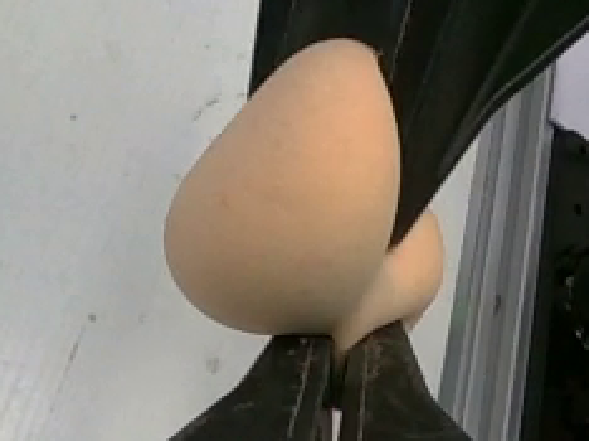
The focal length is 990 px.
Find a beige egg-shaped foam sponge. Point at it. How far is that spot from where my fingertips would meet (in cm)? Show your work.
Where the fingertips would meet: at (348, 335), depth ≈ 14.9 cm
Beige egg-shaped foam sponge: at (278, 202), depth ≈ 11.2 cm
Ahead = object depth - fingertip depth = 11.2 - 14.9 = -3.7 cm
Right of the fingertips ≈ -0.7 cm
Down from the fingertips ≈ -1.9 cm
Straight-line distance = sqrt(ahead^2 + right^2 + down^2) = sqrt((-3.7)^2 + (-0.7)^2 + (-1.9)^2) = 4.2 cm
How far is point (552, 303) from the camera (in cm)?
47.9
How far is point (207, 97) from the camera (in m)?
0.39
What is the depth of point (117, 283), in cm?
34.0
